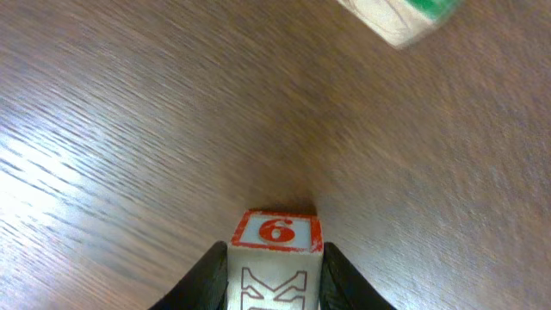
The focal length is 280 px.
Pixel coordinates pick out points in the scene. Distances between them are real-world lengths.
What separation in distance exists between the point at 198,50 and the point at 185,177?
0.05m

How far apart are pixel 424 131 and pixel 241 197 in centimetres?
7.2

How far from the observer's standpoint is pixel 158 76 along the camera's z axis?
0.350 ft

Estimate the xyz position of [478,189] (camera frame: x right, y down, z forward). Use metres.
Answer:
(0.074, 0.013, 0.100)

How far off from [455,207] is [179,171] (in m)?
0.11

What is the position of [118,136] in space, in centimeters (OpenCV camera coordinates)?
(-6.3, -0.7, 11.3)

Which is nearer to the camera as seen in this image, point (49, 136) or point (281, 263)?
point (281, 263)

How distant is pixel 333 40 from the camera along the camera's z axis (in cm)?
9.7

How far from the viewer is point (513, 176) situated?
0.10 metres

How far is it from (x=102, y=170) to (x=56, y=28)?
5.8 cm

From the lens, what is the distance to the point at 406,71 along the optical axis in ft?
0.31

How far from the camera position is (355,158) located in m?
0.10

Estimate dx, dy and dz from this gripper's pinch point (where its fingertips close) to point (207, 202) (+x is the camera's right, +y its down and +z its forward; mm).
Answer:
(-26, -15, 19)

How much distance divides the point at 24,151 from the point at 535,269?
0.21 metres

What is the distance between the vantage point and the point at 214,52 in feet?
0.34

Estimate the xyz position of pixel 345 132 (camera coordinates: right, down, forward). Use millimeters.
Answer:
(27, -8, 102)

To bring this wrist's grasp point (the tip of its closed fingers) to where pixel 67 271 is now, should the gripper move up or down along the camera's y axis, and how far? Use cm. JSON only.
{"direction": "down", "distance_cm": 2.0}

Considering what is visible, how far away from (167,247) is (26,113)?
0.08m

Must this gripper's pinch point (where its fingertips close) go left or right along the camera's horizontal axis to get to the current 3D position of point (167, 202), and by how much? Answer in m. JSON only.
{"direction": "left", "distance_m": 0.044}

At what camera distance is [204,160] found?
0.11 m

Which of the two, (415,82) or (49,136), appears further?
(49,136)

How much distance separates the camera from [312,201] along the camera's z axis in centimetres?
10.8

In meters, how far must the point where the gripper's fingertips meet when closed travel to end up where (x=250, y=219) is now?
0.02

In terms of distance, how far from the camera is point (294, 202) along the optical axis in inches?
4.31

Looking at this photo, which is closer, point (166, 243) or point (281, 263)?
point (281, 263)
